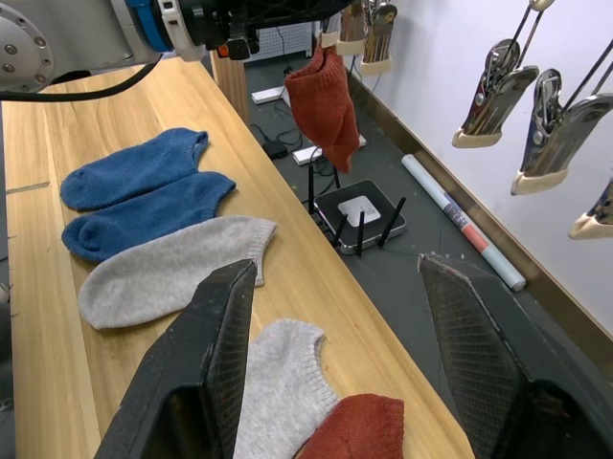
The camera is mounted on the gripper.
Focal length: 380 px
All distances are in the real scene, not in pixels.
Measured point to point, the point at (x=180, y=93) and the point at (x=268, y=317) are 16.5 inches apart.
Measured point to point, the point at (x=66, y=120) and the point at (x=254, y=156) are 11.6 inches apart.
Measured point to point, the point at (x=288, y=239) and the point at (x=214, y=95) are 12.4 inches apart.
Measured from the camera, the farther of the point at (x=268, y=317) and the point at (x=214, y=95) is the point at (x=214, y=95).
